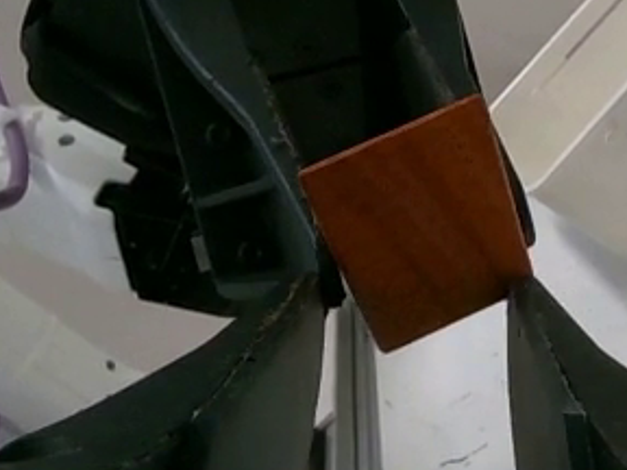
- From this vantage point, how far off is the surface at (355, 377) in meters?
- 0.709 metres
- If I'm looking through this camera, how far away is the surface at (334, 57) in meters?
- 0.225 metres
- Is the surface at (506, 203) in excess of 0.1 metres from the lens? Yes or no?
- yes
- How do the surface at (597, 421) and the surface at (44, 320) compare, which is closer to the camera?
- the surface at (597, 421)
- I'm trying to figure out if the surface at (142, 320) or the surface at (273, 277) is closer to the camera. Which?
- the surface at (273, 277)
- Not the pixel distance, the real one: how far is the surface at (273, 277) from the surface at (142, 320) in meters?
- 0.706 metres
